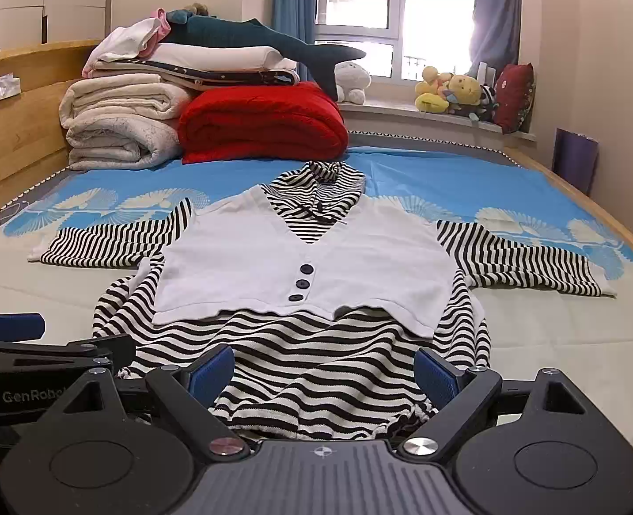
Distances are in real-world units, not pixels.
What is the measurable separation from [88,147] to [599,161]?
224.7 cm

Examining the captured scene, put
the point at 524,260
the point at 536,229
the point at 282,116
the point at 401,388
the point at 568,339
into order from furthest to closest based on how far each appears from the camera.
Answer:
the point at 282,116 > the point at 536,229 > the point at 524,260 > the point at 568,339 > the point at 401,388

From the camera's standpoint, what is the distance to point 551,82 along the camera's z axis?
1178mm

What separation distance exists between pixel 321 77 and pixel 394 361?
3.724 ft

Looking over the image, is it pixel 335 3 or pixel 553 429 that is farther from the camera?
pixel 335 3

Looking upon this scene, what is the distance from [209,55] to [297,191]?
0.725 m

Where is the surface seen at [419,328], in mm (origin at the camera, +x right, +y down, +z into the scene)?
(130, 89, 396)

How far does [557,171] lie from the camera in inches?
46.87

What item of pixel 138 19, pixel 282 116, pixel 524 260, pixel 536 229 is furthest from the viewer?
pixel 138 19

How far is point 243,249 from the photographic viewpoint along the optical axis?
58.7cm

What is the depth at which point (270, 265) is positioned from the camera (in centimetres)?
54.5

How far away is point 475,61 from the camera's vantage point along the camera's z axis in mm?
1628

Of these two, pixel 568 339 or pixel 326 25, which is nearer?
pixel 568 339

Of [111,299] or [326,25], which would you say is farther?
[326,25]

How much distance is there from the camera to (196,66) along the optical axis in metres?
1.026

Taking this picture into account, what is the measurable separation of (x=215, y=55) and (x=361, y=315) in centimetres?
111.4

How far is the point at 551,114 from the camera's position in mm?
1247

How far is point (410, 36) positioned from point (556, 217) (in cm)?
188.2

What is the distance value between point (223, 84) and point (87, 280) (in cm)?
88.4

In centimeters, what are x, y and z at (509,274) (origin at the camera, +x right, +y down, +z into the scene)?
(33.5, 2.7, 50.4)

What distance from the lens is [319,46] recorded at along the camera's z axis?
1.053 m

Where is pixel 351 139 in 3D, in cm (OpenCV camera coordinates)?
(15.3, -52.3, 138.7)

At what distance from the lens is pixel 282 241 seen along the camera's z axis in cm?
61.3
